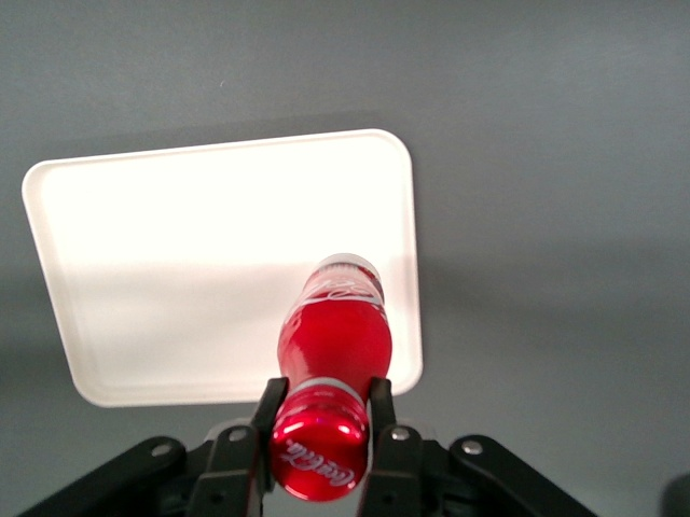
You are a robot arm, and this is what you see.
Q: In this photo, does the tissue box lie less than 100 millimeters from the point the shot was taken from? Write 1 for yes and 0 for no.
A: I can't see the tissue box here.
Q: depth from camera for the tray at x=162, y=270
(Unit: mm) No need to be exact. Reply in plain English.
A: Close to 422 millimeters.
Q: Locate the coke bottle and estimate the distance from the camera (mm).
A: x=333, y=335, 159 millimeters
